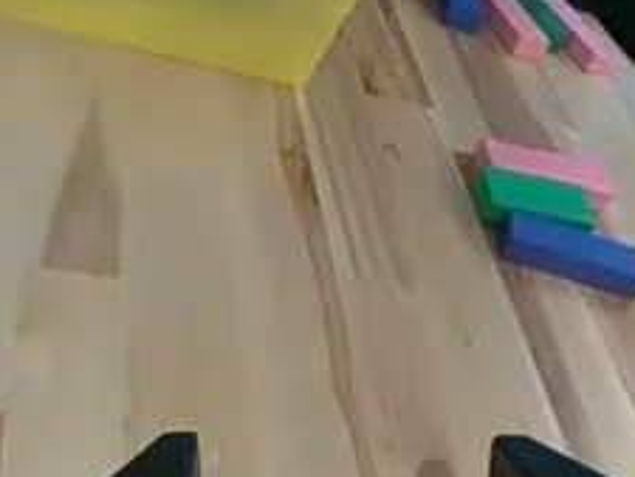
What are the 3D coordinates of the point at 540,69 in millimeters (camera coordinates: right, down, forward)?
(146, -110, 620)

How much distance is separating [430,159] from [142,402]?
237 mm

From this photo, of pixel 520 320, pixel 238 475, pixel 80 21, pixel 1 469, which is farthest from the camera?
pixel 80 21

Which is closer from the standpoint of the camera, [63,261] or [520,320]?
[63,261]

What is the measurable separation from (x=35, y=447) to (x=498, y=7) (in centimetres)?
46.4

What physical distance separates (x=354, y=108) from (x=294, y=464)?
24.3 centimetres

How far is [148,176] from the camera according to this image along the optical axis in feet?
1.34

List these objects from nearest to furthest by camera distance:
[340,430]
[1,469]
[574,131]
[1,469] < [340,430] < [574,131]

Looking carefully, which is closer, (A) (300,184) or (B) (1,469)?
(B) (1,469)

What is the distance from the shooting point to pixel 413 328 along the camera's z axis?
390 mm

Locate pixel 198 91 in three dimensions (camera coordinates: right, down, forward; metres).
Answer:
(-0.060, -0.073, 0.469)

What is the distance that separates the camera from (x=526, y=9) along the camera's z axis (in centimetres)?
66.0

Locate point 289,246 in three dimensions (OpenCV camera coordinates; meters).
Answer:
(-0.013, 0.004, 0.403)

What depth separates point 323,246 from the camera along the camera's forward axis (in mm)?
410

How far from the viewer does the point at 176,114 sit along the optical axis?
0.45 m

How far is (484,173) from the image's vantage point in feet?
1.56

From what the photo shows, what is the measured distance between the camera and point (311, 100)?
49.8cm

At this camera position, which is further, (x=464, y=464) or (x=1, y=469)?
(x=464, y=464)

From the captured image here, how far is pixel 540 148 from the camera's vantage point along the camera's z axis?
1.785ft

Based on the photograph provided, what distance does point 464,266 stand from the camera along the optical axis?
0.43m

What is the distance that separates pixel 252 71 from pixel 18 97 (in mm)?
128

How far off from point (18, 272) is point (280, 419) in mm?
113

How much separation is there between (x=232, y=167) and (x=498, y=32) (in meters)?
0.28
